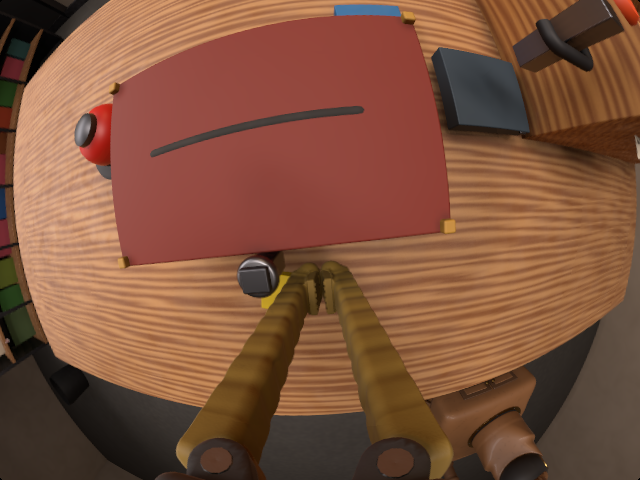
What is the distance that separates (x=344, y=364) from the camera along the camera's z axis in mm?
331

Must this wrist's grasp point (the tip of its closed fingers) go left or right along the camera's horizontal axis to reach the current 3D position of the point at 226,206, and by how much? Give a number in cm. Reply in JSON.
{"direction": "left", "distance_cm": 6.7}

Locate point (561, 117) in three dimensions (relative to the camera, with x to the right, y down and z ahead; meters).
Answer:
(0.311, -0.158, 0.165)

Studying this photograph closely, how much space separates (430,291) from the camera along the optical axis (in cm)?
30.6

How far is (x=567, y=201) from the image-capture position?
27.0 centimetres

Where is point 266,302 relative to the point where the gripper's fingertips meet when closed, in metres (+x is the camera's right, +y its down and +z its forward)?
(-0.070, 0.038, 0.066)

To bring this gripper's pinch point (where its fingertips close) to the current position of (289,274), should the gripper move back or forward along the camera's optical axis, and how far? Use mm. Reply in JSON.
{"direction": "forward", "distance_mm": 65}

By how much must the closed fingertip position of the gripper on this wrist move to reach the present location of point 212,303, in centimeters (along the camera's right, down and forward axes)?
(-15.9, 5.1, 8.9)

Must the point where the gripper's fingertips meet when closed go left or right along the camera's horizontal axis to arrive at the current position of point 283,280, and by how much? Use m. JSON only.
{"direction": "left", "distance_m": 0.046}

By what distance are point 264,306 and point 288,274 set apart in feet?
0.178

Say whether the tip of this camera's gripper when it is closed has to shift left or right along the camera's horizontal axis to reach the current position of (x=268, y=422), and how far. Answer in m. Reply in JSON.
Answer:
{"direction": "left", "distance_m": 0.023}

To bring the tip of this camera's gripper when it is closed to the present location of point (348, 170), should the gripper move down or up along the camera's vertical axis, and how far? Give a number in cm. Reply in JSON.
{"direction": "up", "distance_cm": 8.7}

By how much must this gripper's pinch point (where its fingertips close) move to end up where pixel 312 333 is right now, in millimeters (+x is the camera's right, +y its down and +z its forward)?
(-12, 90, 92)

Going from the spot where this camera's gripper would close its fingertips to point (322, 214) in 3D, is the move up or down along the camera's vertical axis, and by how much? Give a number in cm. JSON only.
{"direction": "up", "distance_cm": 5.9}

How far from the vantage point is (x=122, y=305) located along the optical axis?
33.1 centimetres

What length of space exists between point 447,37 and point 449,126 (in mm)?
171

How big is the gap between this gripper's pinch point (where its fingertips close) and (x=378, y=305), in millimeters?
122

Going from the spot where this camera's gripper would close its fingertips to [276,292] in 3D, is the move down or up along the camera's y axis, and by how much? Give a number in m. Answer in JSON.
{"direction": "down", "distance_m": 0.024}

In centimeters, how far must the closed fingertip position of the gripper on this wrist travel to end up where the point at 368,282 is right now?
9.9
